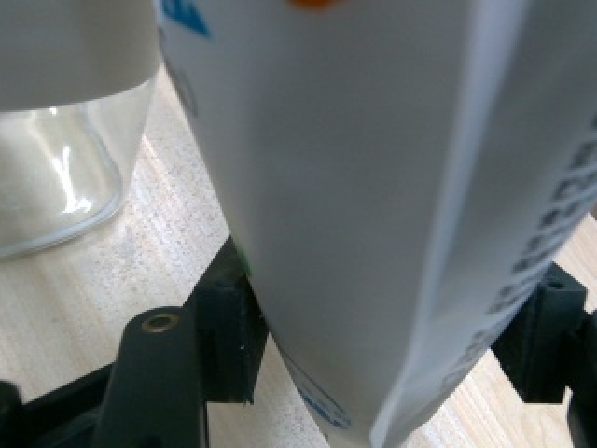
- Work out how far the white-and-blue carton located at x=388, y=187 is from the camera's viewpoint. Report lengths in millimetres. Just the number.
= 43
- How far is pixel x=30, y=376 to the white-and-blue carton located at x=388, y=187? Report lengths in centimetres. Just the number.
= 12.2
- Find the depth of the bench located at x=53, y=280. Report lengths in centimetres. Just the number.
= 13.3
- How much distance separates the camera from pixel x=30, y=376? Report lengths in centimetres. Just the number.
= 11.9
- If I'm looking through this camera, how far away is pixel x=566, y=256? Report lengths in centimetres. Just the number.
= 28.4
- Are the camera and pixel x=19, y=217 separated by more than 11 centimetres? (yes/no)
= Yes
